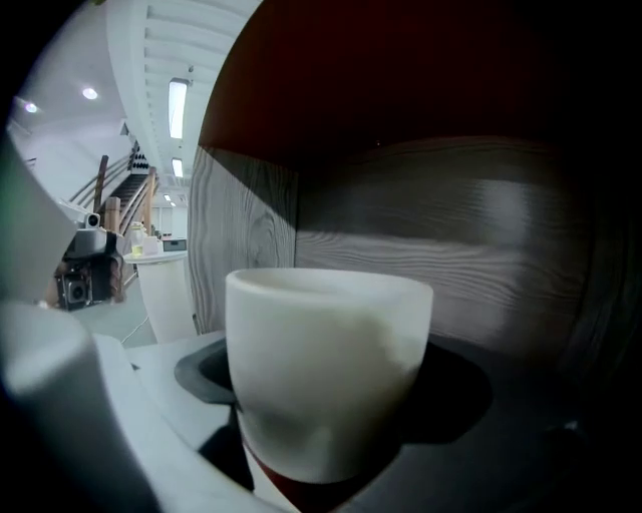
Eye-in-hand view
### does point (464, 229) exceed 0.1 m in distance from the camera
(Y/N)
Y

